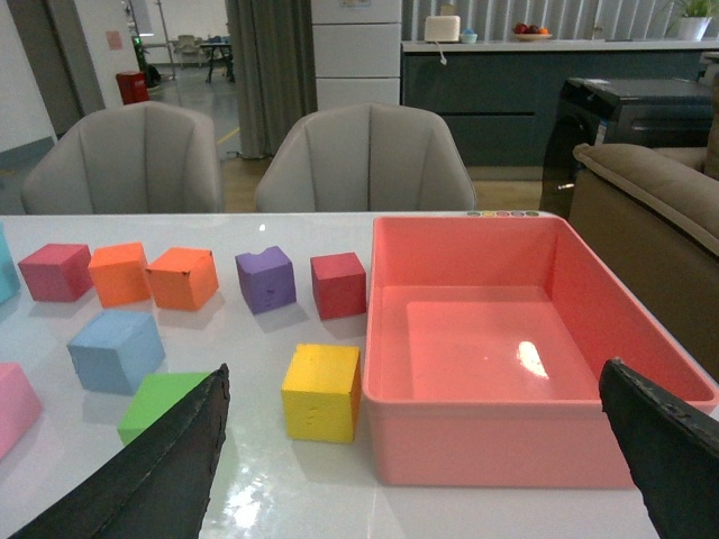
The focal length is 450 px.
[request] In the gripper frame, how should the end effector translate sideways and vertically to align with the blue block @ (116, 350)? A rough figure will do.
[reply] Move 24 cm left and 21 cm down.
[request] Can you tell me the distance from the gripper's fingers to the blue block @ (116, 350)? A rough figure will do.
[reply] Close to 41 cm.
